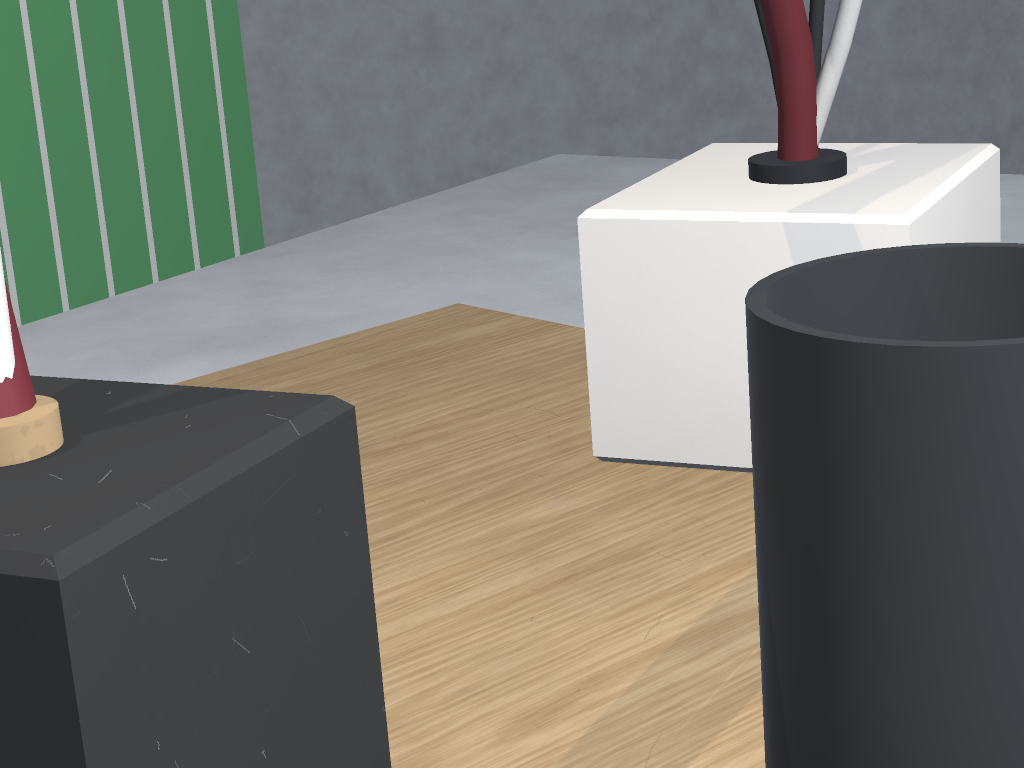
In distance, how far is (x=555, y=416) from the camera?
590mm

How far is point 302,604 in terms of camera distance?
261 millimetres

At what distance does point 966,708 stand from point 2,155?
0.814 m

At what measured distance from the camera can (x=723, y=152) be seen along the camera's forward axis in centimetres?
59.4

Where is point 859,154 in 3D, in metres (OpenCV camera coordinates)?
(0.100, -0.066, 0.574)

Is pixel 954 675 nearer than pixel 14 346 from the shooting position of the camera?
No

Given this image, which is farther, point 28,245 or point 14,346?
point 28,245

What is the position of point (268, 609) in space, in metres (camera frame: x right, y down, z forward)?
(-0.031, 0.029, 0.253)

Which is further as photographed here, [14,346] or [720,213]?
[720,213]

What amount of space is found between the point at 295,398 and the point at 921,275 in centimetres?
13.7

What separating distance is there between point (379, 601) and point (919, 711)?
0.579ft

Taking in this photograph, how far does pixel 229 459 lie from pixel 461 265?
0.561 meters

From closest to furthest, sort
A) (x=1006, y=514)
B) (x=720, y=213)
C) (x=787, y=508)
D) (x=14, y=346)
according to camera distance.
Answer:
1. (x=14, y=346)
2. (x=1006, y=514)
3. (x=787, y=508)
4. (x=720, y=213)

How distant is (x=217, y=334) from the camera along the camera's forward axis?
28.53 inches

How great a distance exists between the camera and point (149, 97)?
1112mm

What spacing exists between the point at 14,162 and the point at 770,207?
624 millimetres

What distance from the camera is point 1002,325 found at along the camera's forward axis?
0.356 meters

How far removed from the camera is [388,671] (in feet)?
1.388

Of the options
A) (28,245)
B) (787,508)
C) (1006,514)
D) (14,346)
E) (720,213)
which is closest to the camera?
(14,346)

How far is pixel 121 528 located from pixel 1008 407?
137mm

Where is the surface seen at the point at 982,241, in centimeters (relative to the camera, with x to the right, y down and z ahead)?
(13.3, -4.0, 56.2)

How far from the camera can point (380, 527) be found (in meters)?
0.509

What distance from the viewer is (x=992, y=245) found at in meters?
0.354
